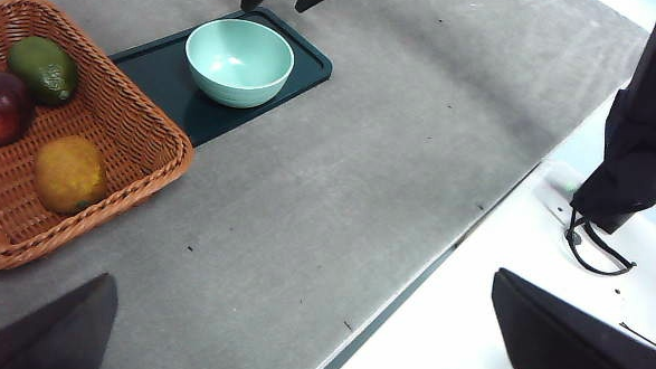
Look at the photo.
Nudging the golden fruit sideways with fingers on its left side in the camera's view: toward the gripper or away from the gripper? toward the gripper
If you had to point to where the golden fruit isn't, would you point right or left of centre? right
